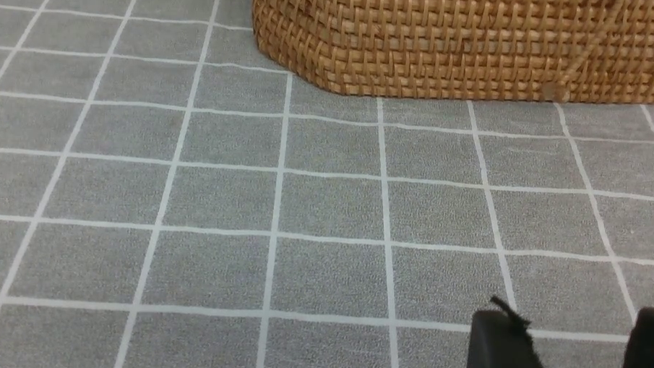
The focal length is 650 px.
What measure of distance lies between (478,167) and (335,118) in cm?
7.3

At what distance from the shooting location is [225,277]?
9.87 inches

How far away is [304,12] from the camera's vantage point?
0.318m

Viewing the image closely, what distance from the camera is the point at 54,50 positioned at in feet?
1.126

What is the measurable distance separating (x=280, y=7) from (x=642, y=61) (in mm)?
184

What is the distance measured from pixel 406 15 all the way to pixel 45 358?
21.0cm

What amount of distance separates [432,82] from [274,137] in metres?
0.087

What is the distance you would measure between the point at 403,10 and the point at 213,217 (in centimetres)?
13.1

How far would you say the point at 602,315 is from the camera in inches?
10.07

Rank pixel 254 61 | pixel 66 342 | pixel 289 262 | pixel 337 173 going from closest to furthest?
1. pixel 66 342
2. pixel 289 262
3. pixel 337 173
4. pixel 254 61

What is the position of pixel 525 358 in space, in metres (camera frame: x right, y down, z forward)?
(0.029, 0.025, 0.095)

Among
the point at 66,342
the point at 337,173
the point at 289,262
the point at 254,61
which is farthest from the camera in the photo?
the point at 254,61

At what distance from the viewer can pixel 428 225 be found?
0.281 meters

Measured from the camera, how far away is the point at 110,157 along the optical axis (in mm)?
291

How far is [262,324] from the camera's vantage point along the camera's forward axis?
238 millimetres

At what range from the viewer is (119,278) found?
0.246m

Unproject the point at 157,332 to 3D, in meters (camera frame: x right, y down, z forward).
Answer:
(-0.060, 0.053, 0.231)

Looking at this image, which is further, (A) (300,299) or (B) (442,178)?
(B) (442,178)

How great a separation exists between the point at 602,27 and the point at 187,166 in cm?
20.7

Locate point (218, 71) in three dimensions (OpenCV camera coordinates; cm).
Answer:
(-5.7, -5.9, 34.2)

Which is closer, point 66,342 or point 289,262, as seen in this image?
point 66,342

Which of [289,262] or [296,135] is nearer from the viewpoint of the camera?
[289,262]

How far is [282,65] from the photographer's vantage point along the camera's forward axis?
350 mm
